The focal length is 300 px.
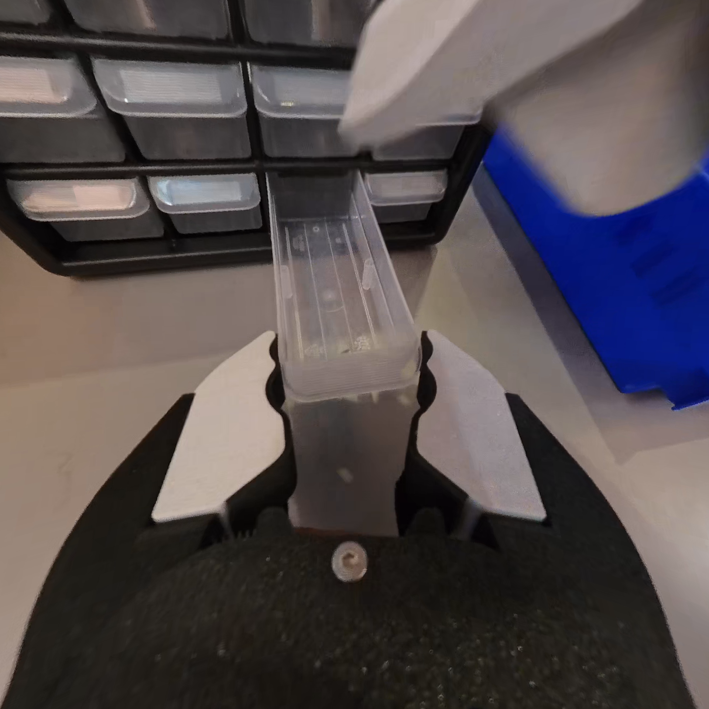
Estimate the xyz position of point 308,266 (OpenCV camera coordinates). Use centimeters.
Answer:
(-2.8, -5.3, 17.8)

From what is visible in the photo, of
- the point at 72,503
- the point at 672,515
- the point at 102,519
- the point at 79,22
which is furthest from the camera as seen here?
the point at 672,515

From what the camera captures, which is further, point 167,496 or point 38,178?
point 38,178

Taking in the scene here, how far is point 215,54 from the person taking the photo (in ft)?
0.40

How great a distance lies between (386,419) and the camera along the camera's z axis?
0.569 ft

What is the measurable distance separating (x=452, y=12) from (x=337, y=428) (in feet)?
0.51

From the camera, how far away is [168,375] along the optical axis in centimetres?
17.0

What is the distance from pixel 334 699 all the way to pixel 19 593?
167mm

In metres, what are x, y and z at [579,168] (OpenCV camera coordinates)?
(0.046, -0.038, 0.060)

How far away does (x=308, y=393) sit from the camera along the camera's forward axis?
0.12 meters

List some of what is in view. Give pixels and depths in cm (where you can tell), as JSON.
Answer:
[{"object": "clear plastic drawer", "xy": [330, 291]}, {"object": "blue bin", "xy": [613, 276], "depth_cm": 19.3}, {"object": "black cabinet", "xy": [230, 165], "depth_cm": 16.0}, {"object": "light table", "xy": [115, 345], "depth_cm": 17.4}]

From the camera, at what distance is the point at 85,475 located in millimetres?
142

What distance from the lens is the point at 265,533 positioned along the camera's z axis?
56 mm

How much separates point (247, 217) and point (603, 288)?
241mm

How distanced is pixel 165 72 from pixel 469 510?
0.19m

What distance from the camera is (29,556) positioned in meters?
0.13

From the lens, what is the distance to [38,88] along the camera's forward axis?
0.367 ft

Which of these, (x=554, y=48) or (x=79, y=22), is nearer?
(x=554, y=48)
